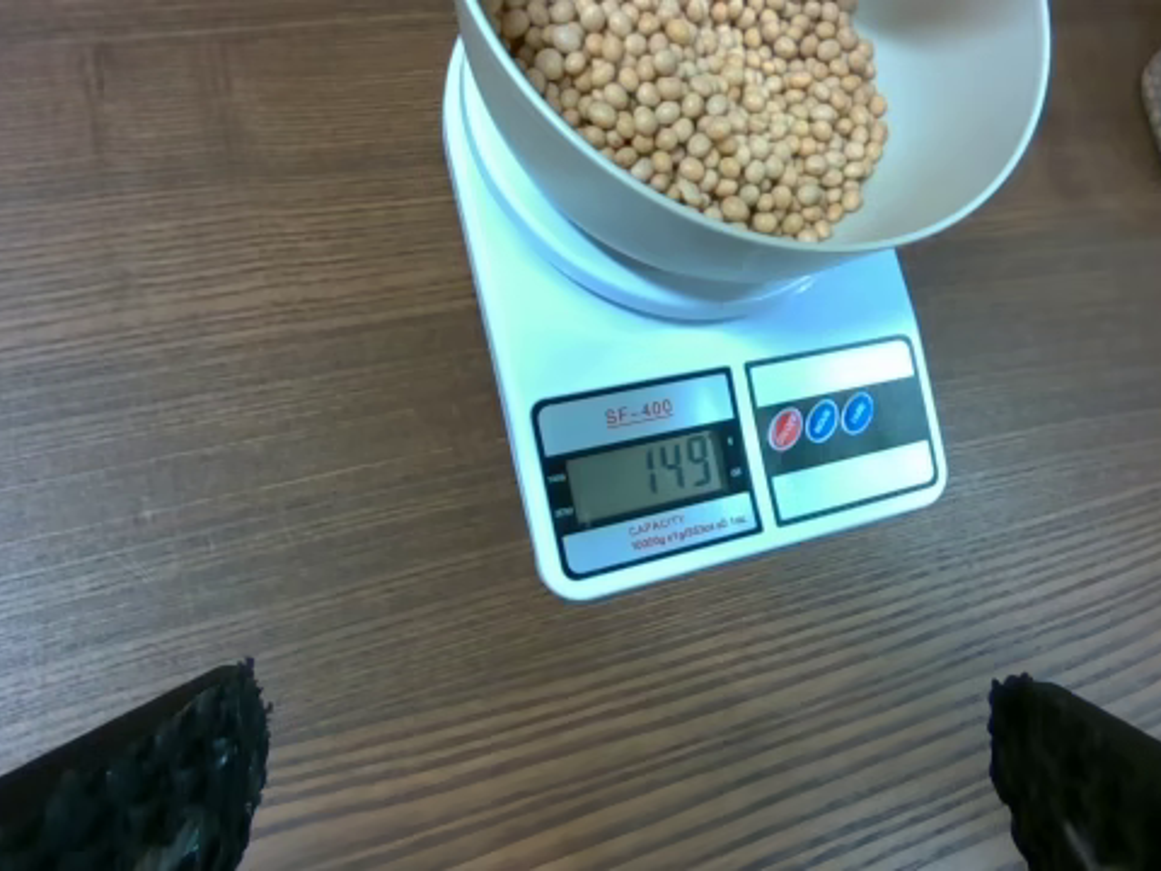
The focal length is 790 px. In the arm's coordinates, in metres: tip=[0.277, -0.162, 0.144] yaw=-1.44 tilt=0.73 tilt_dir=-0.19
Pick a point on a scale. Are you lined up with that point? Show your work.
Scale: at (724, 431)
Where the gripper would land if it went straight down: (506, 658)
Error right in the image ~ 0.065 m
Error up in the image ~ 0.072 m
Image right, in the arm's axes = (cos(yaw), sin(yaw)) = (cos(-1.44), sin(-1.44)) = (0.130, -0.991)
Image up, in the arm's axes = (-sin(yaw), cos(yaw)) = (0.991, 0.130)
Move = error right * image right + error up * image up = 0.065 * (0.130, -0.991) + 0.072 * (0.991, 0.130) = (0.080, -0.055) m
Goal = tip + move = (0.277, -0.162) + (0.080, -0.055) = (0.357, -0.217) m
Distance to move = sqrt(0.080**2 + (-0.055)**2) = 0.097 m
Lined up (within 0.02 m)? 0.097 >= 0.02, so no
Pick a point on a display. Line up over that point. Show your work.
Display: at (632, 480)
Where the gripper would land if it went straight down: (506, 658)
Error right in the image ~ 0.034 m
Error up in the image ~ 0.055 m
Image right, in the arm's axes = (cos(yaw), sin(yaw)) = (cos(-1.44), sin(-1.44)) = (0.130, -0.991)
Image up, in the arm's axes = (-sin(yaw), cos(yaw)) = (0.991, 0.130)
Move = error right * image right + error up * image up = 0.034 * (0.130, -0.991) + 0.055 * (0.991, 0.130) = (0.059, -0.027) m
Goal = tip + move = (0.277, -0.162) + (0.059, -0.027) = (0.336, -0.189) m
Distance to move = sqrt(0.059**2 + (-0.027)**2) = 0.065 m
Lined up already (within 0.02 m)? 0.065 >= 0.02, so no
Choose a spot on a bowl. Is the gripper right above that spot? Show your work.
Bowl: at (961, 59)
Where the gripper would land if it went straight down: (506, 658)
Error right in the image ~ 0.120 m
Error up in the image ~ 0.178 m
Image right, in the arm's axes = (cos(yaw), sin(yaw)) = (cos(-1.44), sin(-1.44)) = (0.130, -0.991)
Image up, in the arm's axes = (-sin(yaw), cos(yaw)) = (0.991, 0.130)
Move = error right * image right + error up * image up = 0.120 * (0.130, -0.991) + 0.178 * (0.991, 0.130) = (0.192, -0.096) m
Goal = tip + move = (0.277, -0.162) + (0.192, -0.096) = (0.469, -0.258) m
Distance to move = sqrt(0.192**2 + (-0.096)**2) = 0.215 m
Lined up (within 0.02 m)? 0.215 >= 0.02, so no
